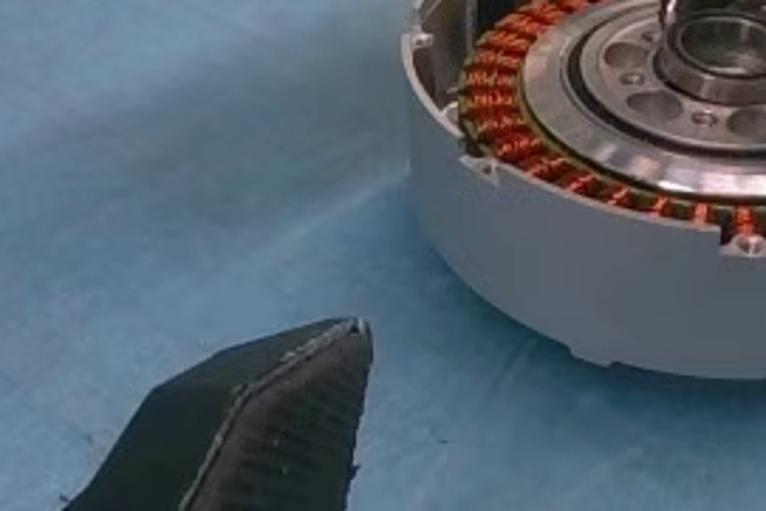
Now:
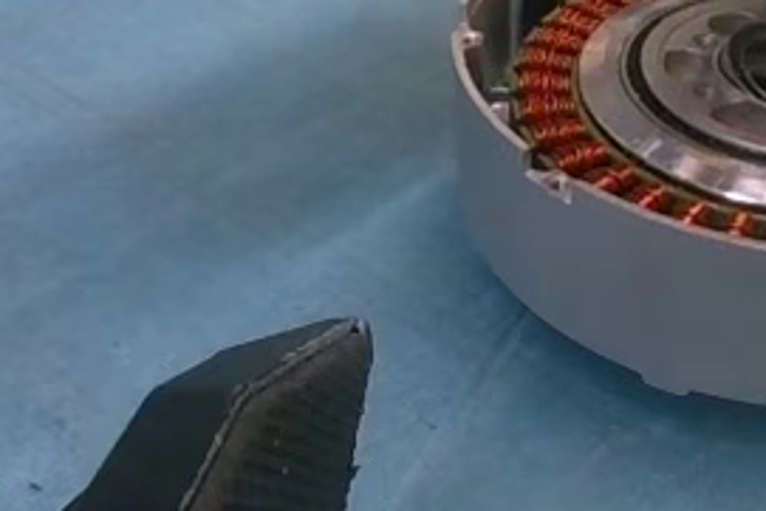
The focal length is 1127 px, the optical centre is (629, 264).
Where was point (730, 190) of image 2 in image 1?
[653, 177]
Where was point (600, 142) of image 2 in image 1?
[537, 134]
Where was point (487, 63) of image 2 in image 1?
[442, 64]
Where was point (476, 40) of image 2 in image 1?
[427, 42]
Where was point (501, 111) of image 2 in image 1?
[452, 108]
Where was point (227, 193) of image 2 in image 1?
[206, 190]
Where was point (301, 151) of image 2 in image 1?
[278, 152]
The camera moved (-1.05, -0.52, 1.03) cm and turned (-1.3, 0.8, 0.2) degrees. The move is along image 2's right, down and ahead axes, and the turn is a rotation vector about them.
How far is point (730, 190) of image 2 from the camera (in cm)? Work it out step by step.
In image 1: (653, 177)
Lens distortion: small
Without the rotation = (653, 177) rotated by (1.3, -0.8, -0.2) degrees = (637, 151)
Disparity in x = 637 - 730 = -93 px
Pixels from centre = 637 - 629 = 8 px
Depth = (focal length * move right - pixels from centre * move ahead) / disparity = (1127 * (-1.05) - 8 * 1.03) / (-93) = (-1183.35 - 8.24) / (-93) = -1191.59 / (-93) = 12.8 cm
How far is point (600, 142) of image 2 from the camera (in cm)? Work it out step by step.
In image 1: (537, 134)
Lens distortion: small
Without the rotation = (537, 134) rotated by (1.3, -0.8, -0.2) degrees = (520, 108)
Disparity in x = 520 - 600 = -80 px
Pixels from centre = 520 - 629 = -109 px
Depth = (focal length * move right - pixels from centre * move ahead) / disparity = (1127 * (-1.05) - (-109) * 1.03) / (-80) = (-1183.35 - (-112.27)) / (-80) = -1071.08 / (-80) = 13.4 cm
